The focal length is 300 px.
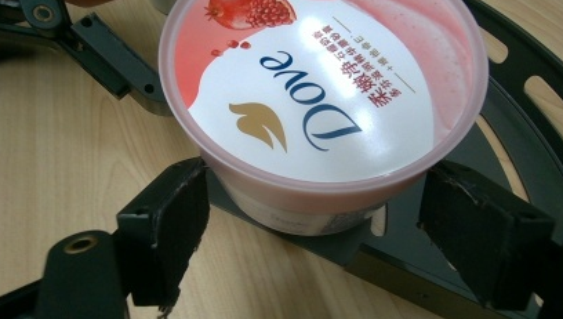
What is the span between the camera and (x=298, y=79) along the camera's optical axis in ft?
0.236

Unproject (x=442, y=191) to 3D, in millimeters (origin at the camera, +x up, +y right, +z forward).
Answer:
(-9, 44, 81)

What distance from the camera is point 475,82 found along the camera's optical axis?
6.8 cm

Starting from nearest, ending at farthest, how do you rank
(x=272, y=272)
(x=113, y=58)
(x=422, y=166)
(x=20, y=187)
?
1. (x=422, y=166)
2. (x=113, y=58)
3. (x=272, y=272)
4. (x=20, y=187)

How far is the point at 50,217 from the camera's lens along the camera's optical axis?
170mm

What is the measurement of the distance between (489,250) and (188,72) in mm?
82

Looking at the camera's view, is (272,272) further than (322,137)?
Yes

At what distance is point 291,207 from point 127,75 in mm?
72

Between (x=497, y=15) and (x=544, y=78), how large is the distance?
0.049 metres

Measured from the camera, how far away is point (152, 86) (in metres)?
0.103

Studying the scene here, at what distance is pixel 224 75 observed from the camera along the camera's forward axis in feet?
0.240

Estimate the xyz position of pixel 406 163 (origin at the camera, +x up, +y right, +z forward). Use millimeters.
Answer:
(-1, 27, 64)

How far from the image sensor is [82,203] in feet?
0.572

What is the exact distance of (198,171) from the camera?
0.082 metres

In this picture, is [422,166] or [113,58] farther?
[113,58]

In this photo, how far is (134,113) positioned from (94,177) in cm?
5.1

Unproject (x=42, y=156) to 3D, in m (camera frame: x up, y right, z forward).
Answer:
(0.002, -0.153, 0.192)

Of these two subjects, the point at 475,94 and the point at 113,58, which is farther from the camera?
the point at 113,58

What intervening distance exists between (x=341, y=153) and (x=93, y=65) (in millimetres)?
94

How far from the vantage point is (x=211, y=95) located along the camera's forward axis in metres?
0.071

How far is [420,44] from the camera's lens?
7.4 cm

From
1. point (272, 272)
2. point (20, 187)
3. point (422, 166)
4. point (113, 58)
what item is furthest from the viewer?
point (20, 187)

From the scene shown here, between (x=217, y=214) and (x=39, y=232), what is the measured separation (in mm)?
99
